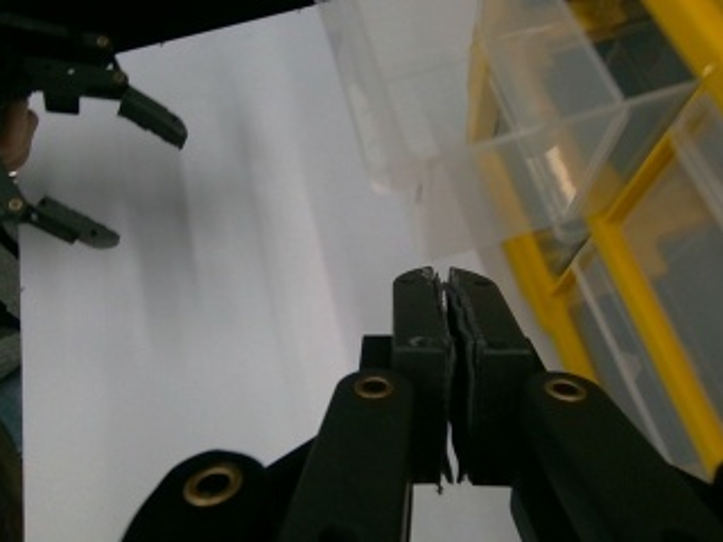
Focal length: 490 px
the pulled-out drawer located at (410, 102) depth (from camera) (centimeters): 40
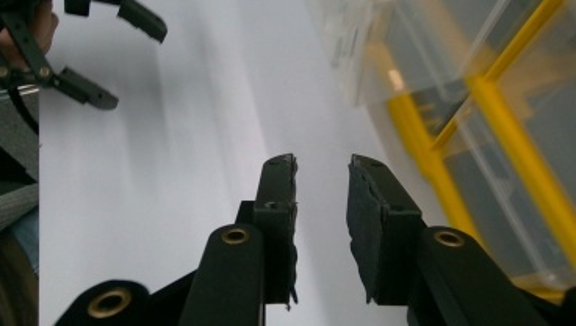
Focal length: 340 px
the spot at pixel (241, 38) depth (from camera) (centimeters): 38
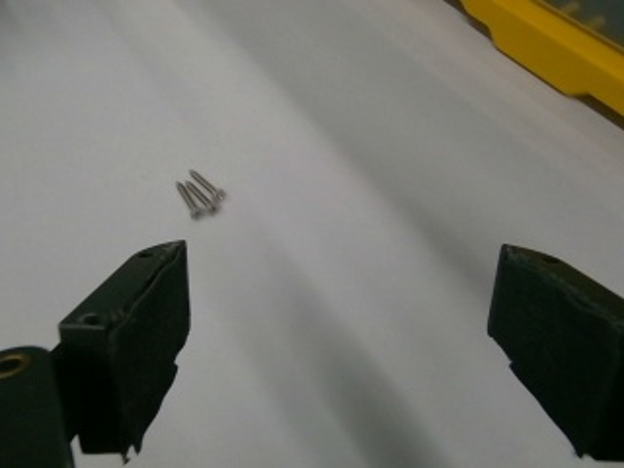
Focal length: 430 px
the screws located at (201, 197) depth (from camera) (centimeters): 21
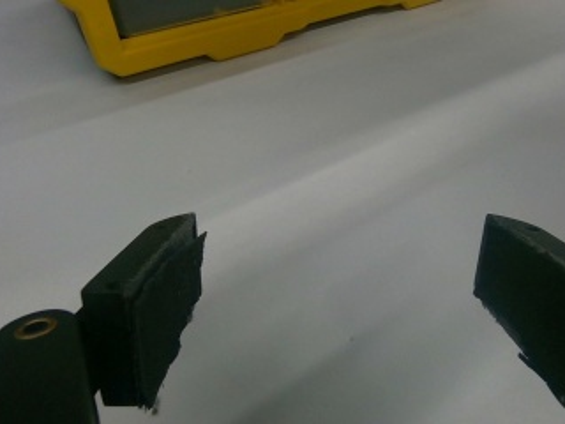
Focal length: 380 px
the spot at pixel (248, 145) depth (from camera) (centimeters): 24
